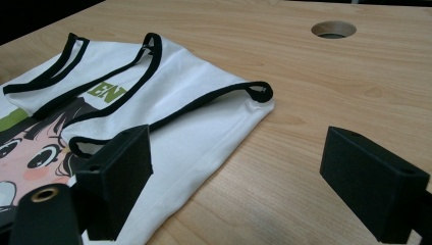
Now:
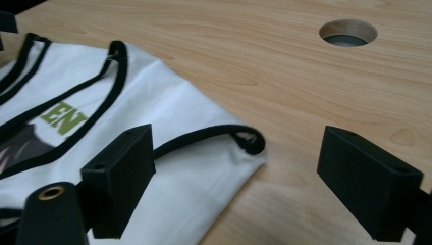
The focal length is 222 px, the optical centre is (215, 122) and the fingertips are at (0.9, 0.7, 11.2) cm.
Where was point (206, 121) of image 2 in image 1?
[226, 84]
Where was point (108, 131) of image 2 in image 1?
[149, 94]
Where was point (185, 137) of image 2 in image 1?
[212, 93]
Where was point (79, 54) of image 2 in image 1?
[115, 48]
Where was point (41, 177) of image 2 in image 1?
[100, 125]
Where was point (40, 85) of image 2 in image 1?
[83, 71]
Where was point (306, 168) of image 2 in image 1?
[303, 114]
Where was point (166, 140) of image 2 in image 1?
[197, 96]
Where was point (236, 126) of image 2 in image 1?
[249, 83]
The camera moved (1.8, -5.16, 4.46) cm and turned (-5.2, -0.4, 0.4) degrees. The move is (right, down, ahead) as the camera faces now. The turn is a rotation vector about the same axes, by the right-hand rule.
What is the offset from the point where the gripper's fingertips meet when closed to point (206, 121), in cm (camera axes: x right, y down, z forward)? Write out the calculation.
Match in image 1: (226, 84)
Lens distortion: small
With the camera's turn undone = (226, 84) rotated by (5.2, 0.4, -0.4) degrees = (227, 63)
Shift in y = 63 - 121 = -58 px
Pixels from centre = 63 - 122 = -59 px
Depth = (focal length * move down - pixels from centre * move ahead) / shift = (222 * (-5.16) - (-59) * 4.46) / (-58) = (-1145.52 - (-263.14)) / (-58) = -882.38 / (-58) = 15.2 cm
Right of the camera = (x - centre x) * depth / focal length = (206 - 215) * 15.2 / 222 = -0.6 cm
Down from the camera = (y - centre y) * depth / focal length = (121 - 122) * 15.2 / 222 = -0.1 cm
From the fingertips = (right, down, depth) - fingertips = (-0.6, -0.1, 15.2) - (0.9, 0.7, 11.2) = (-1.5, -0.8, 4.0) cm
Between the fingers? no
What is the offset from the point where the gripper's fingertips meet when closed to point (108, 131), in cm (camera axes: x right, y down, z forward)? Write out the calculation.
Match in image 1: (149, 94)
Lens distortion: small
With the camera's turn undone = (149, 94) rotated by (5.2, 0.4, -0.4) degrees = (149, 74)
Shift in y = 74 - 131 = -57 px
Pixels from centre = 74 - 122 = -48 px
Depth = (focal length * move down - pixels from centre * move ahead) / shift = (222 * (-5.16) - (-48) * 4.46) / (-57) = (-1145.52 - (-214.08)) / (-57) = -931.44 / (-57) = 16.3 cm
Right of the camera = (x - centre x) * depth / focal length = (108 - 215) * 16.3 / 222 = -7.9 cm
Down from the camera = (y - centre y) * depth / focal length = (131 - 122) * 16.3 / 222 = 0.7 cm
From the fingertips = (right, down, depth) - fingertips = (-7.9, 0.7, 16.3) - (0.9, 0.7, 11.2) = (-8.8, 0.0, 5.1) cm
Between the fingers? no
